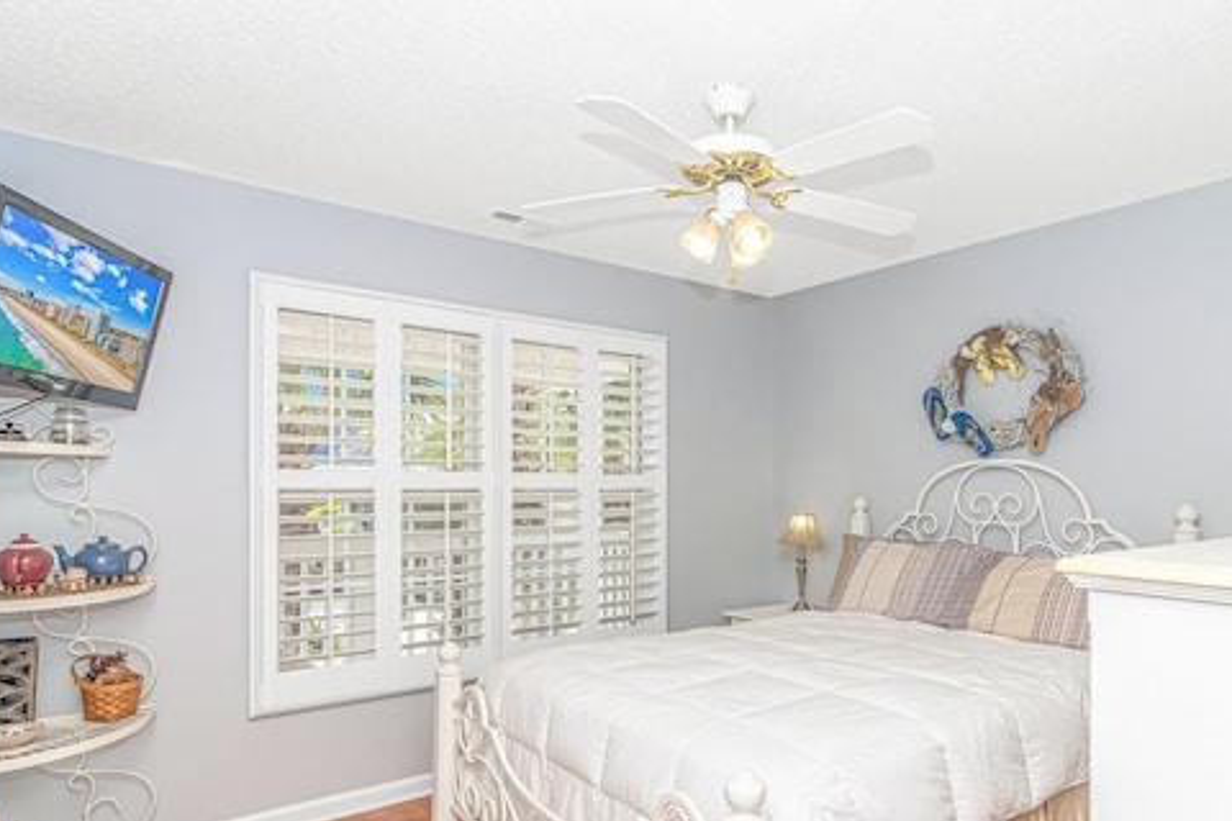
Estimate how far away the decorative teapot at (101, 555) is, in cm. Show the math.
Opposite edges: (58, 566), (148, 551)
Real size ≈ 30.4 cm
Size in the image = √((148 − 58)² + (566 − 551)²) = 91 px
Focal length ≈ 830 px
Distance = focal length × real size ÷ size in the image = 830 × 30.4 ÷ 91 = 277.3 cm
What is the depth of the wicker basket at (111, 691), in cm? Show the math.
Opposite edges: (107, 652), (107, 724)
Real size ≈ 24.0 cm
Size in the image = 724 − 652 = 72 px
Distance = focal length × real size ÷ size in the image = 830 × 24.0 ÷ 72 = 276.7 cm
